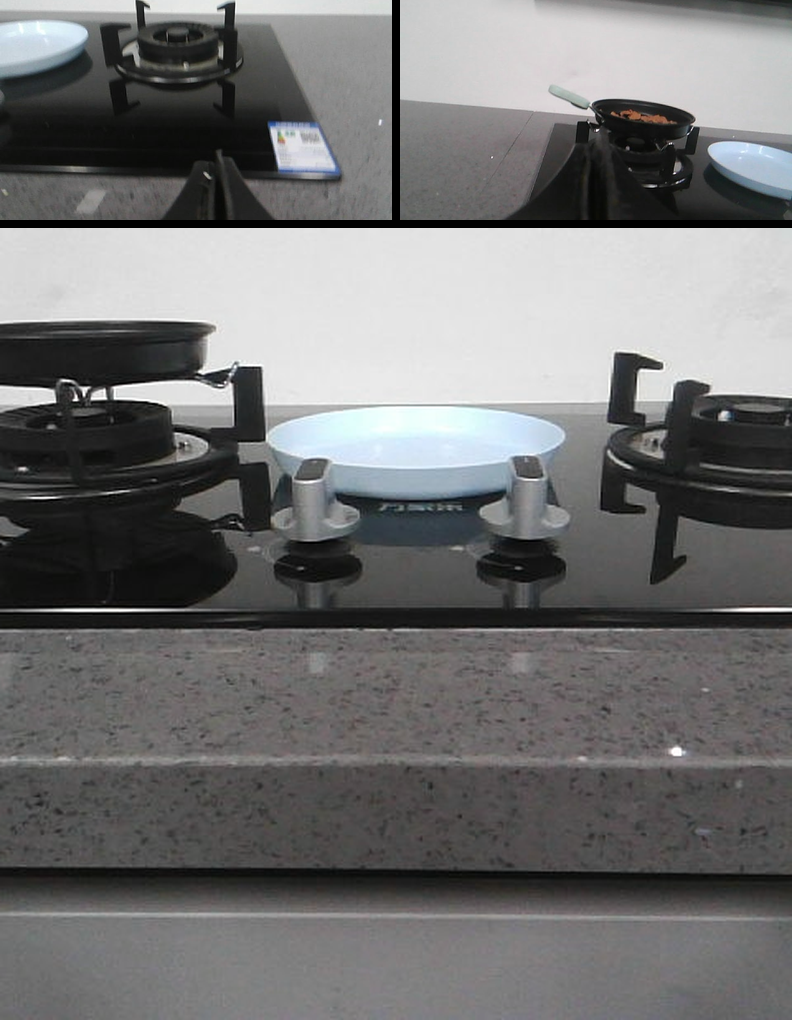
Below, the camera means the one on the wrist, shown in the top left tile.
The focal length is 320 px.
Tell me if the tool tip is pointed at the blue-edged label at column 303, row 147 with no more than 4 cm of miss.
No
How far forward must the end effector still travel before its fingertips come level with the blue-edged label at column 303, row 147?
Approximately 13.8 cm
